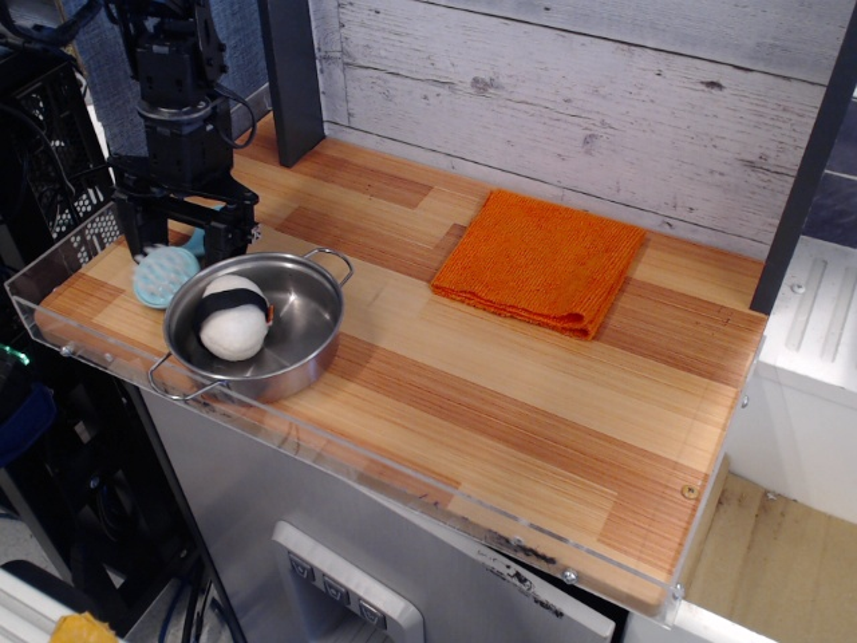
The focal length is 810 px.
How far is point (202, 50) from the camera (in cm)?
43.2
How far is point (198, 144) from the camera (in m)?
0.468
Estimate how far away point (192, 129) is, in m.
0.458
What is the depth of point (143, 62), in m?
0.435
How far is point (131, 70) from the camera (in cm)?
44.7
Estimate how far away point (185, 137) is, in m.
0.455
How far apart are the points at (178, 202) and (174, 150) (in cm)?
4.3
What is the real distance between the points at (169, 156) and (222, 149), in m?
0.037
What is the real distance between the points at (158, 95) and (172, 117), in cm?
1.5
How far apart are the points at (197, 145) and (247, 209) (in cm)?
4.5
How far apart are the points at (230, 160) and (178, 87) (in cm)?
6.8
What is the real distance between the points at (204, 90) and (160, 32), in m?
0.037
